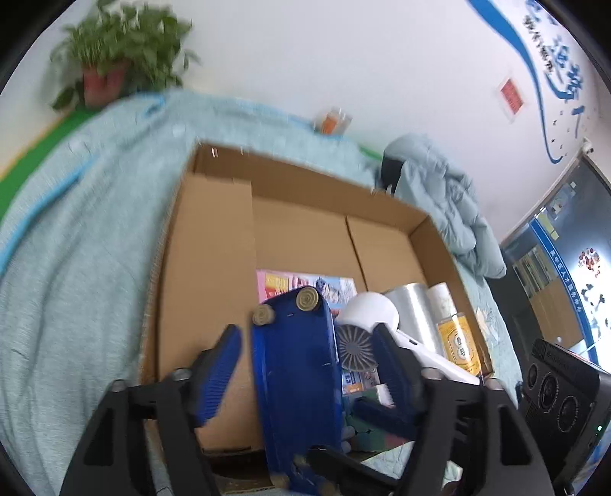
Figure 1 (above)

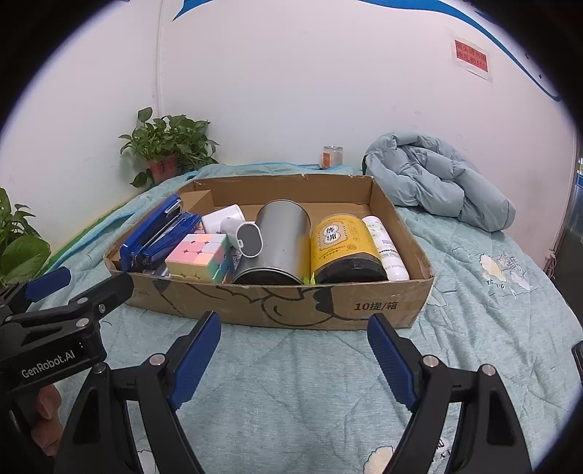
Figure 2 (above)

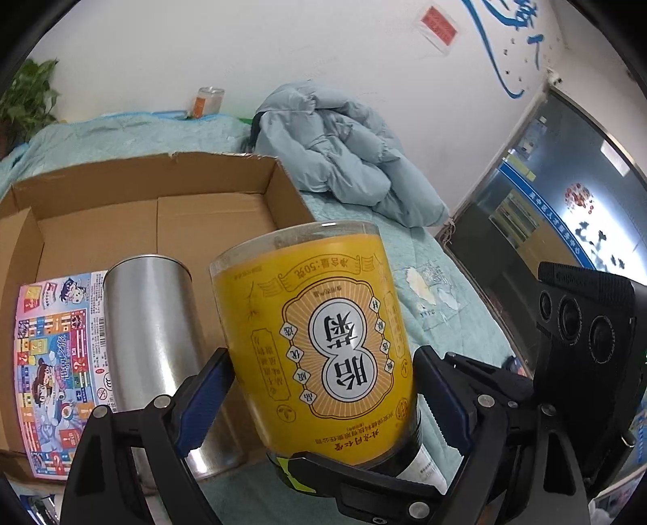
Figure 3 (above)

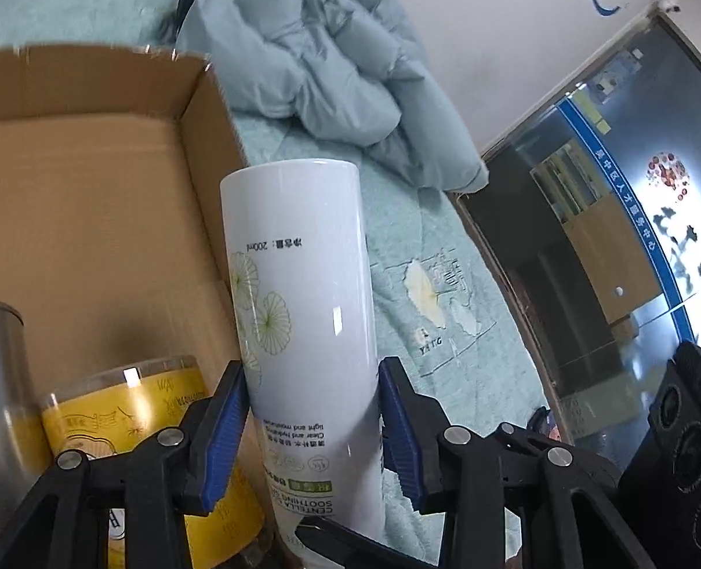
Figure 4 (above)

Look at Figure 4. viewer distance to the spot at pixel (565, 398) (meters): 2.113
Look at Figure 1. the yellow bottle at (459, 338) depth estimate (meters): 0.241
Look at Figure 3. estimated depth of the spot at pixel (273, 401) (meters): 0.088
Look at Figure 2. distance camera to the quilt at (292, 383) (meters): 0.181
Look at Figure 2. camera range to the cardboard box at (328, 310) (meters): 0.208
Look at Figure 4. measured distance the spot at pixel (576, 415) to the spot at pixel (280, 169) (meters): 2.736
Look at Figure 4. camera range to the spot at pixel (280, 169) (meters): 0.089
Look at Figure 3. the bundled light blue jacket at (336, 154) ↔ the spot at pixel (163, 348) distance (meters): 0.430
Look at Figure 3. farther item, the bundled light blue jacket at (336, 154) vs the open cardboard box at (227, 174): bundled light blue jacket
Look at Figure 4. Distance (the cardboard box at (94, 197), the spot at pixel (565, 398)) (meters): 2.717
